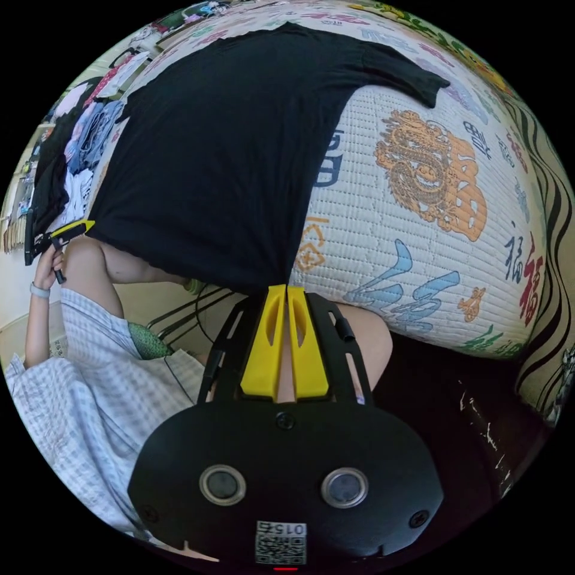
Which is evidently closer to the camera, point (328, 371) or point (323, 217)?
point (328, 371)

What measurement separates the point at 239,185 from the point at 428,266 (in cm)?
24.1

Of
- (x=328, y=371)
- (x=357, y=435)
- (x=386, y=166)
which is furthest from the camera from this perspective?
(x=386, y=166)

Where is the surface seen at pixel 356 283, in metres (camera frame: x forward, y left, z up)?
(0.174, -0.073, 0.010)

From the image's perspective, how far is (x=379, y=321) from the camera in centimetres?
18.4

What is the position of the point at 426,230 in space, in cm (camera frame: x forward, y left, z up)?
(14.3, -15.5, 6.9)

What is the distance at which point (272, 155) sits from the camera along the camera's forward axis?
0.509 ft

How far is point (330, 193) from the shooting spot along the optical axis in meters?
0.155

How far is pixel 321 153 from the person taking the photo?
0.474 feet

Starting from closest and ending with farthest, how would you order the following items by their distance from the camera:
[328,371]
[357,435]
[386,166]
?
1. [357,435]
2. [328,371]
3. [386,166]

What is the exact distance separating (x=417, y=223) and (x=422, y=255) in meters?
0.036

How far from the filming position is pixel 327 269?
0.576 feet

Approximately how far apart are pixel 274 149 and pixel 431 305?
0.268 meters

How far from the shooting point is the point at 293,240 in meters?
0.175

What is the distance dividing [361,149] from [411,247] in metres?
0.124

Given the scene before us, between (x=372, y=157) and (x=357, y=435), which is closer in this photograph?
(x=357, y=435)

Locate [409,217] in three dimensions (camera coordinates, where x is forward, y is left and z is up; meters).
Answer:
(0.145, -0.132, 0.081)

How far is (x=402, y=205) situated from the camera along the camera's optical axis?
0.143m

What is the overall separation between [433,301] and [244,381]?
229mm

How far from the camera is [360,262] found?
16.4 centimetres

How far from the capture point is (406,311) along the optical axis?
179 mm

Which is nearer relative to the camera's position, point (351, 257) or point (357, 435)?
point (357, 435)

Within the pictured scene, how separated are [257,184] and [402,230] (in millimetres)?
170
